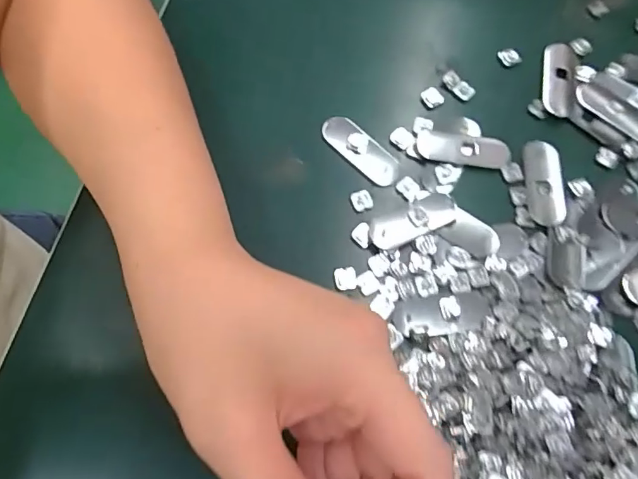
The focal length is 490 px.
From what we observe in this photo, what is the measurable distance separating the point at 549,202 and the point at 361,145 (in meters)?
0.104

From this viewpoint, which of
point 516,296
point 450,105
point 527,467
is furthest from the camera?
point 450,105

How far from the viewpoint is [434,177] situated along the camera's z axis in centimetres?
26.4

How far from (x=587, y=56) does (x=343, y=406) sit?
0.868ft

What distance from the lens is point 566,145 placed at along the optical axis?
0.273 metres

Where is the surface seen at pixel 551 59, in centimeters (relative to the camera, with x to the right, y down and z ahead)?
(13.6, -10.5, 28.4)

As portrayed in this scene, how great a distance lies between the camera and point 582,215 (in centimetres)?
25.7

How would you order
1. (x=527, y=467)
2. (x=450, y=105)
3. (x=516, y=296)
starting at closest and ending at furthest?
(x=527, y=467) → (x=516, y=296) → (x=450, y=105)

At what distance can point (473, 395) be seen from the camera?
0.225 meters

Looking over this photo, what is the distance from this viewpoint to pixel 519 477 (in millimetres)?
211

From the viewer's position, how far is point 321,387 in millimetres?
136

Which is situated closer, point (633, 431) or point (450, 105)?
point (633, 431)

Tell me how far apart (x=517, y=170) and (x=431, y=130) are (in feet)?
0.169

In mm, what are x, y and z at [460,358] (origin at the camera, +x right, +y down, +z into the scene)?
(67, 57, 233)

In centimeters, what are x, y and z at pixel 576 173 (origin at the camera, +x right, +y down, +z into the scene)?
(14.2, -3.6, 26.9)

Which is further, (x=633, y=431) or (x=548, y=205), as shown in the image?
(x=548, y=205)

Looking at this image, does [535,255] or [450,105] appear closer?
[535,255]

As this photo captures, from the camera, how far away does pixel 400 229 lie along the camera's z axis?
0.823ft

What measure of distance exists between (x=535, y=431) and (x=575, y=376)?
34 millimetres

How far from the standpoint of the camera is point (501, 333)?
237mm

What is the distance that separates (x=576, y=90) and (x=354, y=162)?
0.448 ft

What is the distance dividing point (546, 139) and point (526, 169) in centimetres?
2.4

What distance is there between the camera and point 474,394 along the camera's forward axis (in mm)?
226
